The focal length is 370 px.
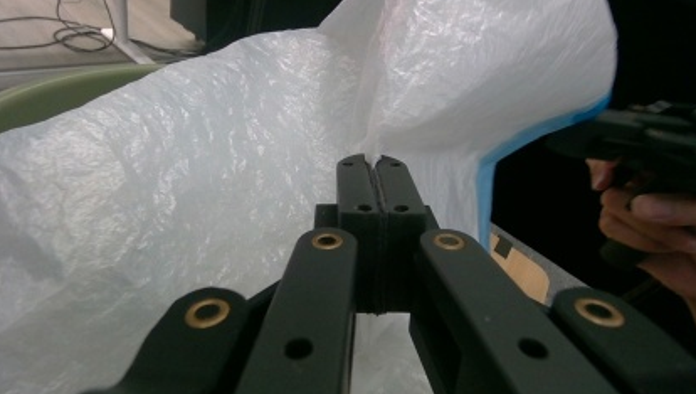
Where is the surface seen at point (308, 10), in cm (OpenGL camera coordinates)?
(-16.0, 75.5, -146.9)

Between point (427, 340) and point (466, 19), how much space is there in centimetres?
11.8

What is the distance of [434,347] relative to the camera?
0.239 feet

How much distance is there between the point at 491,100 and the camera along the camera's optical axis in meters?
0.139

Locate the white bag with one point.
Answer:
(199, 182)

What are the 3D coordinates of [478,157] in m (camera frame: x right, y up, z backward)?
(0.058, 0.017, -0.161)

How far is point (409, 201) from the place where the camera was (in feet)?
0.294

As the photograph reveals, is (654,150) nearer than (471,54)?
No

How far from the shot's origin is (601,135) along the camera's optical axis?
0.697ft

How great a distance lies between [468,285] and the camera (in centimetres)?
6.3

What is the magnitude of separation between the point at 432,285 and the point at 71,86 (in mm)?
187

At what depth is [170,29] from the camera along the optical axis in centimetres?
205.2

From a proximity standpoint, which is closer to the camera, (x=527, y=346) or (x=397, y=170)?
(x=527, y=346)

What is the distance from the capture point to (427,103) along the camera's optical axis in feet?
0.419

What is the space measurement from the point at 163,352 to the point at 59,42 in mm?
2166

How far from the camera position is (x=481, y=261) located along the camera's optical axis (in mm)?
70

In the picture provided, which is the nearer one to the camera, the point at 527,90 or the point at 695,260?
the point at 527,90

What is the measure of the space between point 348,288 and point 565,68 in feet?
0.480
